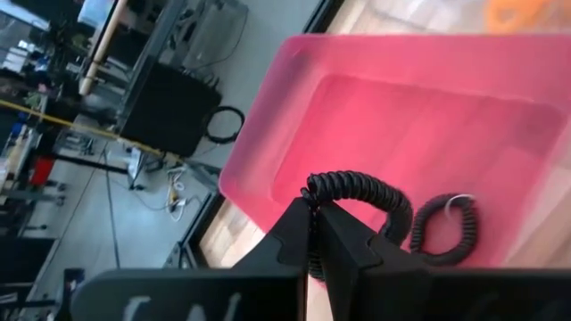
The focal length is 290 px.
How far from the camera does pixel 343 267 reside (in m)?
0.070

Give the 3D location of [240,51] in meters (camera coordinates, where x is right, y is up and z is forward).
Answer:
(-0.404, 0.952, 2.450)

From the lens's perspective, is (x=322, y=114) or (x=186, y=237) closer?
(x=322, y=114)

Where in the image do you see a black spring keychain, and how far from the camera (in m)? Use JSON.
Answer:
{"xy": [361, 191], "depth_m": 0.102}

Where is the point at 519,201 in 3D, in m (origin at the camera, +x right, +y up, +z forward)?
(0.155, -0.025, 0.191)

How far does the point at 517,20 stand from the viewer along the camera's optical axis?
220mm

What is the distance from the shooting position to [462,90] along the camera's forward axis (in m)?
0.236

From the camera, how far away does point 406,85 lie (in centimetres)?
27.3

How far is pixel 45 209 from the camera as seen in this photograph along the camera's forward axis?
458.7 cm

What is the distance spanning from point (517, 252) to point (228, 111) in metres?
2.235

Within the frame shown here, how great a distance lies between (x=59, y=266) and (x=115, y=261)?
235.4 centimetres

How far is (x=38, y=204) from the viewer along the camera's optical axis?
452.2 cm

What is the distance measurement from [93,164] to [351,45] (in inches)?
138.29

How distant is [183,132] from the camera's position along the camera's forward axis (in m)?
2.372

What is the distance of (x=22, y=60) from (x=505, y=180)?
371.1cm

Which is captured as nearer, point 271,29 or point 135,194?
point 271,29

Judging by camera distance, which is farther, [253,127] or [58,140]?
[58,140]

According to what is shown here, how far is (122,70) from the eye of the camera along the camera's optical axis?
8.885 feet
